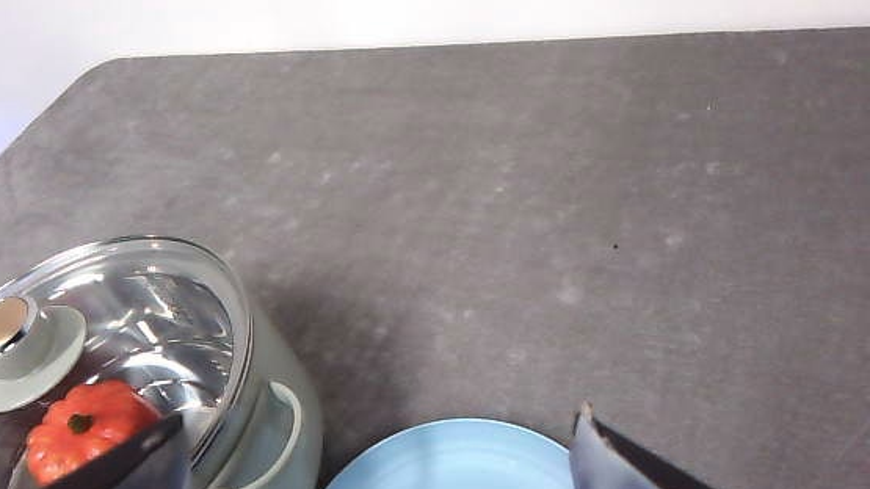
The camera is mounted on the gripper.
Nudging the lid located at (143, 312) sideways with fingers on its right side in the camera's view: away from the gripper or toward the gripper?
away from the gripper

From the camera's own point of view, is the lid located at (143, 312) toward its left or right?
left

